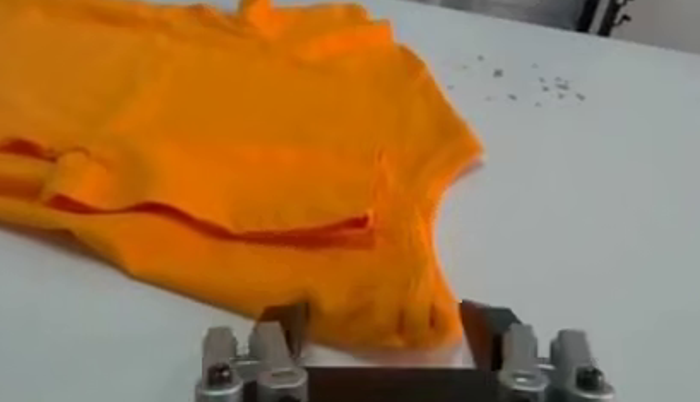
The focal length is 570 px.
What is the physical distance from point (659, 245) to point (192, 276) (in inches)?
10.00

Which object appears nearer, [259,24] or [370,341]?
[370,341]

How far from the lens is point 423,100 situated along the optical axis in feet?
1.367

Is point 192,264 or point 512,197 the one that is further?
point 512,197

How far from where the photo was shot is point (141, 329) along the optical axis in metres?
0.232

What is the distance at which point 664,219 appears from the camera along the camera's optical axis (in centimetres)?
33.8

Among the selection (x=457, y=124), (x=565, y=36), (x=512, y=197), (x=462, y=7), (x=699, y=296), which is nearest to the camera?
(x=699, y=296)

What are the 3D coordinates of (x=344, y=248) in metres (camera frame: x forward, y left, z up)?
(0.283, 0.002, -0.024)

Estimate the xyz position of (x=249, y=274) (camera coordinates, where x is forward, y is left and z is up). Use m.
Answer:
(0.262, 0.046, -0.034)

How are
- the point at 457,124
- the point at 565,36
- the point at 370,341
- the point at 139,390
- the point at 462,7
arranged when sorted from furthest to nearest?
the point at 462,7, the point at 565,36, the point at 457,124, the point at 370,341, the point at 139,390

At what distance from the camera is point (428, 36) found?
0.532 meters

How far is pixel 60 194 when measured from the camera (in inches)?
11.13

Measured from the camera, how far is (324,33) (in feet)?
1.583

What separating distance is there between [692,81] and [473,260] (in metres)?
0.381

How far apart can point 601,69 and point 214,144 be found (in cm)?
37.4

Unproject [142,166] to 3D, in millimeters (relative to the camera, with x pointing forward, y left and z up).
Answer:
(311, 113, 19)

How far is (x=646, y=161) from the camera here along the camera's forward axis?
15.49 inches

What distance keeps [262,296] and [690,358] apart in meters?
0.195

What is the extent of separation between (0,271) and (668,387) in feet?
0.954

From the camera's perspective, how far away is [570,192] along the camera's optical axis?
35.0 centimetres

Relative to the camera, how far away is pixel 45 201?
11.12 inches

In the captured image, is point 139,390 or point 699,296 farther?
point 699,296

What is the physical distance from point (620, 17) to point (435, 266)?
68.18 inches
